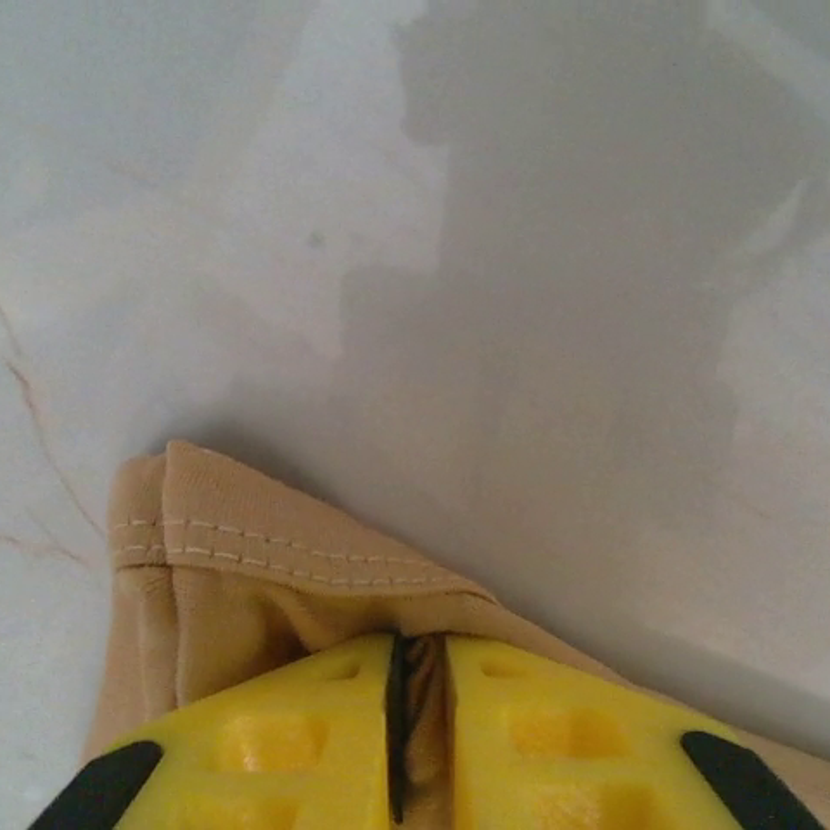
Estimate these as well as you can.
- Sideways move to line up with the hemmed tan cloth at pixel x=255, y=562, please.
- 2.0 centimeters left
